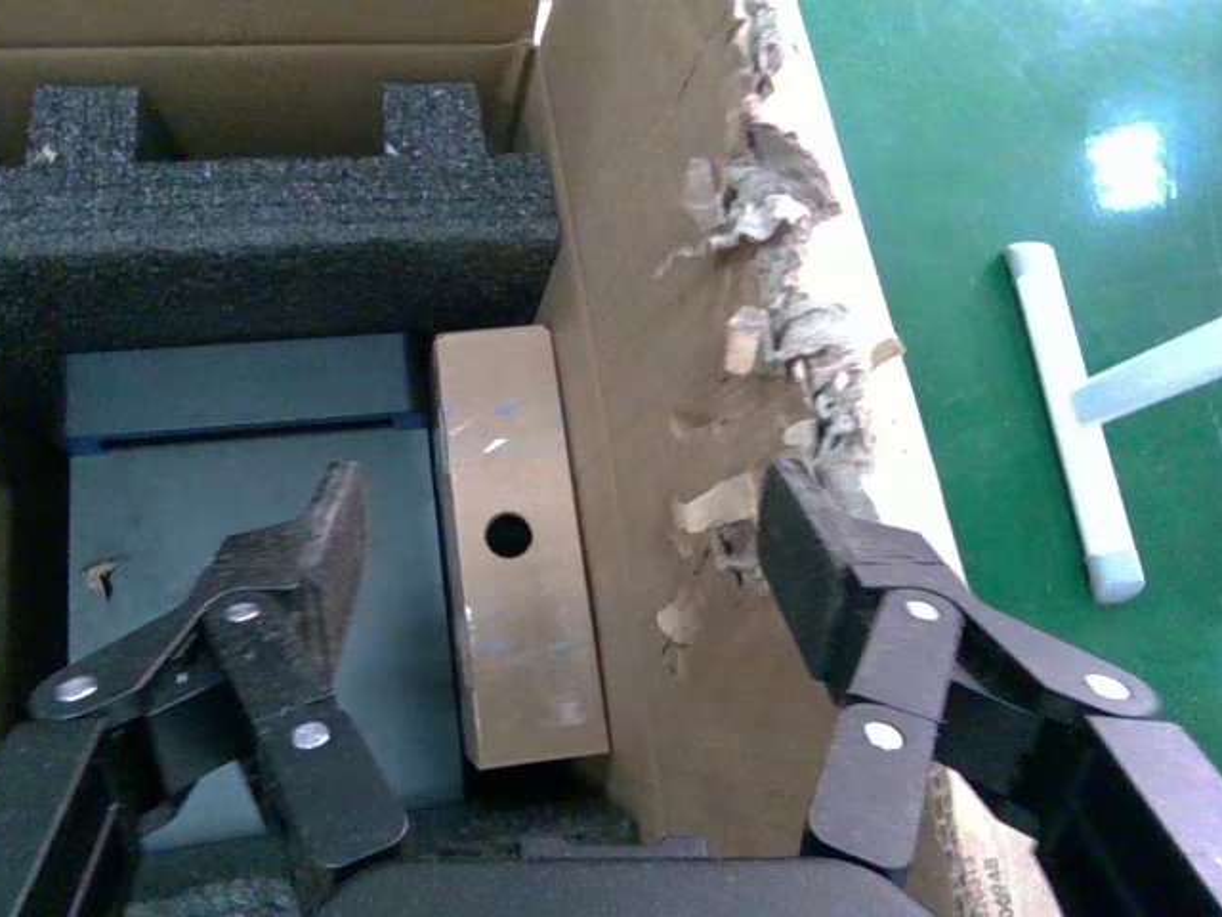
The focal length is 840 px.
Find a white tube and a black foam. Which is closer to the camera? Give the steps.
White tube: at (1035, 272), depth ≈ 122.9 cm
Black foam: at (90, 249), depth ≈ 31.2 cm
Comparison: 31.2 < 122.9
Closer to the camera: black foam
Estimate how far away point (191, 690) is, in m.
0.099
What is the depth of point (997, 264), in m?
1.248
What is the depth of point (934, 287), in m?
1.221
